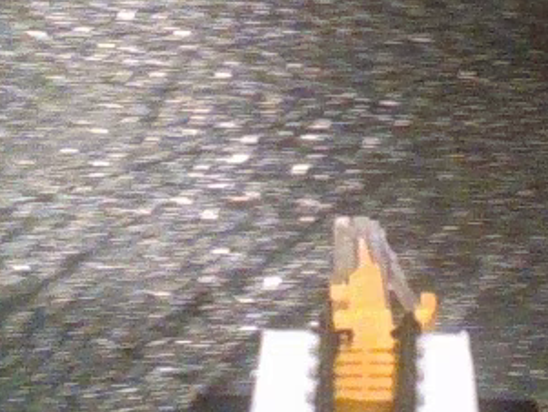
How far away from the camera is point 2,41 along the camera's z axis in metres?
0.343

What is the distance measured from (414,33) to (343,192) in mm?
59

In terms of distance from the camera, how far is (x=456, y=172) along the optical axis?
0.353m

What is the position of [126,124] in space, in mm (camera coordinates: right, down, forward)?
(-45, -25, 344)

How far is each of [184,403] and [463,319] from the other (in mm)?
88

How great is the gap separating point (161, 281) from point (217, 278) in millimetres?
17

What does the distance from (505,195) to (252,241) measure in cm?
8.3

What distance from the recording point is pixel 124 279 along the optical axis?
336mm

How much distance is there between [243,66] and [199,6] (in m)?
0.024

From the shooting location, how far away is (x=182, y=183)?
1.124ft

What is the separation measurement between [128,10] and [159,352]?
4.16 inches

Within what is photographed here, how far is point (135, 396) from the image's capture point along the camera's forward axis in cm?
33.0

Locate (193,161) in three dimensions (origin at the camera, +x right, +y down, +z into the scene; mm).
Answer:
(-25, -14, 344)

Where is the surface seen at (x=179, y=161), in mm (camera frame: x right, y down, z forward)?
(-29, -14, 344)

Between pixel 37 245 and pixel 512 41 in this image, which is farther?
pixel 512 41

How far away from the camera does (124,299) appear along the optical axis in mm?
335

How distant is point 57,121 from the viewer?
1.120ft

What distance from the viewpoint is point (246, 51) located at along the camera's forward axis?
352 mm

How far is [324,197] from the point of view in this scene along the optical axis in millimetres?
347
